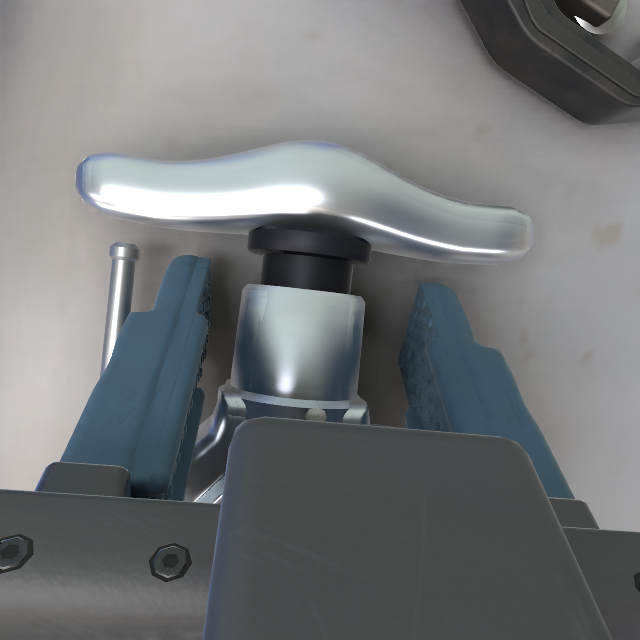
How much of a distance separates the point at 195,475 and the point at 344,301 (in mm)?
57

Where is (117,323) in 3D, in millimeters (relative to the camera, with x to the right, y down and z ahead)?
(-53, 1, 145)

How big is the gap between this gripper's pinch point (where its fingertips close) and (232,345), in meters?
0.028

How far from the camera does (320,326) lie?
13.8 cm

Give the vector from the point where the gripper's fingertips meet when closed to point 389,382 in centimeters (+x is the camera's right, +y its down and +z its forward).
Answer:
(2.5, 2.2, 1.6)

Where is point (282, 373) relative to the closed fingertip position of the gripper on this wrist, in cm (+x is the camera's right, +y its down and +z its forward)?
(-0.7, 1.6, -2.1)

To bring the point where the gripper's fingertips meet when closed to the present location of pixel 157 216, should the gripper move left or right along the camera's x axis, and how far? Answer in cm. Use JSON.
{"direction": "left", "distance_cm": 3.9}

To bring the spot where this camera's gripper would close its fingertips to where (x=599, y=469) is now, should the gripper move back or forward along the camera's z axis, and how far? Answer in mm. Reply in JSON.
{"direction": "forward", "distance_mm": 24}

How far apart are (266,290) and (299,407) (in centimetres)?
3.0

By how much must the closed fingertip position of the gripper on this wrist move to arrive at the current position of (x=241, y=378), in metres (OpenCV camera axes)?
(-0.018, 0.018, -0.016)

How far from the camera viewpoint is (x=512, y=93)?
17.4 centimetres

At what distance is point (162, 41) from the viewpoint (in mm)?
163

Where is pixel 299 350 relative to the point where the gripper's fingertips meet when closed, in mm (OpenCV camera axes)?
(-2, 10, -21)

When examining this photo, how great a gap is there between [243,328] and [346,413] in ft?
0.113

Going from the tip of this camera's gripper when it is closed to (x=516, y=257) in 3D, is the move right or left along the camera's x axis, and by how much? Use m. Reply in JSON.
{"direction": "right", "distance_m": 0.057}

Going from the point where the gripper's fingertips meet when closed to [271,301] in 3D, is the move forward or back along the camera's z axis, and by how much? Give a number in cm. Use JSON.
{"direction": "back", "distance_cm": 2.0}

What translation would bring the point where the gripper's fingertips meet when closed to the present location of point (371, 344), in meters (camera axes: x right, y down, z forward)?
(0.019, 0.010, 0.015)

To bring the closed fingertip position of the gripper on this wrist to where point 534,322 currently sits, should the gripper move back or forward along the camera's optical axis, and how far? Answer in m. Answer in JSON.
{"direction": "forward", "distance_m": 0.020}

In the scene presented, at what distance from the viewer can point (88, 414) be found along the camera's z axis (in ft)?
0.309

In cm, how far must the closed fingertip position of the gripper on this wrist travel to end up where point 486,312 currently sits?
5.9
